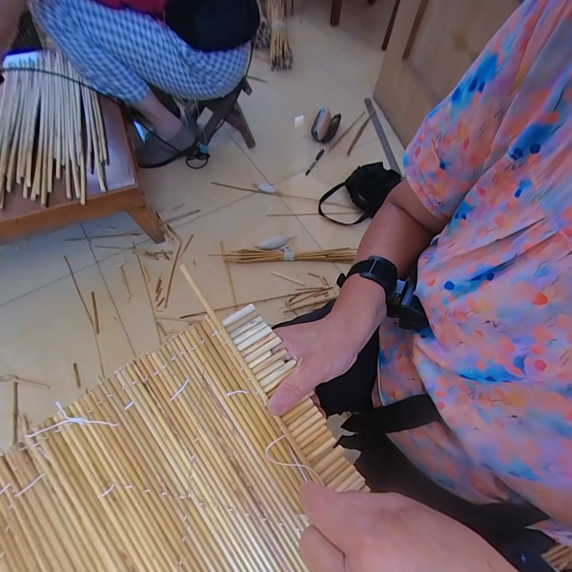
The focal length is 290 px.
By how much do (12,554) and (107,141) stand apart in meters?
0.81

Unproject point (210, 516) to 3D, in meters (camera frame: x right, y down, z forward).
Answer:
(-0.059, 0.181, 0.229)

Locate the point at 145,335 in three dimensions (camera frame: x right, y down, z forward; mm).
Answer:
(-374, 133, 778)

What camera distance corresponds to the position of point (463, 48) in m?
0.81

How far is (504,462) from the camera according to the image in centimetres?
23.9

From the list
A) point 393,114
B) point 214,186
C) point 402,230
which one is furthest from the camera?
point 393,114

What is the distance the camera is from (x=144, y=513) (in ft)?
0.73

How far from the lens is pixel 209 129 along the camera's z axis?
1170 millimetres

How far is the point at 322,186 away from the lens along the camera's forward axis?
1061 mm

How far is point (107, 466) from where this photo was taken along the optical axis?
22.6 centimetres

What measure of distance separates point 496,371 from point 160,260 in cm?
85.2

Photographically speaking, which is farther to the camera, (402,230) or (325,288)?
(325,288)

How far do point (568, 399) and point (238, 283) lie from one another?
71.6 cm

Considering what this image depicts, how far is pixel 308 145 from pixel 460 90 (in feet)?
3.23

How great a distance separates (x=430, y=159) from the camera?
0.907 feet

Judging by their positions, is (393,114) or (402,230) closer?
(402,230)

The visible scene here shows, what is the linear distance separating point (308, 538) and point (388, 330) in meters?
0.26

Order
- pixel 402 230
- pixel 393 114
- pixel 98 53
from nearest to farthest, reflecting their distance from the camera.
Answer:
pixel 402 230, pixel 98 53, pixel 393 114

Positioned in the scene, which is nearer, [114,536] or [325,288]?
[114,536]

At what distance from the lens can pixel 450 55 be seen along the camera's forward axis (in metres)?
0.82

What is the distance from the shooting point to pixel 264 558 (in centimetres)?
22.8

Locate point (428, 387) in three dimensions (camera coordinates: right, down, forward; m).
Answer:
(0.145, 0.103, 0.297)

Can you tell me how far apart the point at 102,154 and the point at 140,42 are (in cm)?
27.8
